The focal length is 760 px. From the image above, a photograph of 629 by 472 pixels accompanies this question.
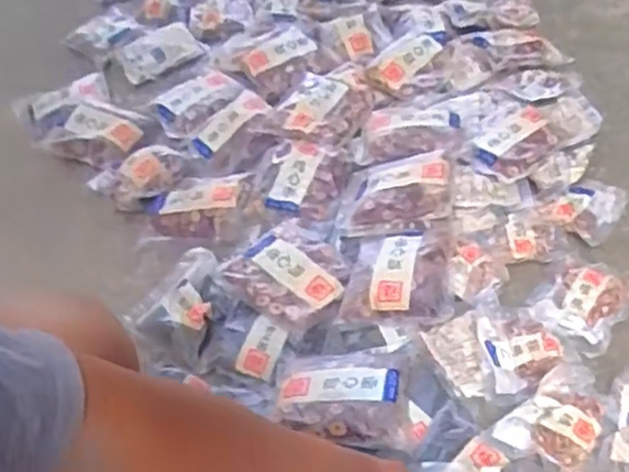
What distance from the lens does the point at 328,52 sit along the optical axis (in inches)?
49.35

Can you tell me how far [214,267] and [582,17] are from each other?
2.334 ft

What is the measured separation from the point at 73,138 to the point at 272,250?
44.8 centimetres

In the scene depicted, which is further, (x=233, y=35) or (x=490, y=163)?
(x=233, y=35)

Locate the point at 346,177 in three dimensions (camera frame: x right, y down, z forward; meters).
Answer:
(0.046, -0.080, 1.059)

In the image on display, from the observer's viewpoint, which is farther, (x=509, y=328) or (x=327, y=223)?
(x=327, y=223)

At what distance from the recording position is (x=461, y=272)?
0.904 m

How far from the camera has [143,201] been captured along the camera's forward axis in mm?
1128

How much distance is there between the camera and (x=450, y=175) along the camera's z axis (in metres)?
0.997

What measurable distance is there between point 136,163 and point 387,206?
1.352 feet

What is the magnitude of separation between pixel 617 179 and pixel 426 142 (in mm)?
261

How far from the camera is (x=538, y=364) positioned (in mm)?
811

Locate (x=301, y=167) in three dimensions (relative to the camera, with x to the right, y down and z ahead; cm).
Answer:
(-1.6, -9.4, 106.7)

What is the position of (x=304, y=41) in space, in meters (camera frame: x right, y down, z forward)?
(-0.015, -0.315, 1.265)

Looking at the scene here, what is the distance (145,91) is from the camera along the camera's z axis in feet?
4.477

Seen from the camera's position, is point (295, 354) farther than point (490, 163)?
No

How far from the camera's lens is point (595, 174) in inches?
39.15

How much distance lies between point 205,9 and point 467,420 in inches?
38.36

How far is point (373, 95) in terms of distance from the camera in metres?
1.141

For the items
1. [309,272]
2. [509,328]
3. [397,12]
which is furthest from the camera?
[397,12]

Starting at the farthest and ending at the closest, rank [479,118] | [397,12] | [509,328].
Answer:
[397,12] → [479,118] → [509,328]

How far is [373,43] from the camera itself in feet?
4.047

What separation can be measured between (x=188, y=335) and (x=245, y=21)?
2.195 ft
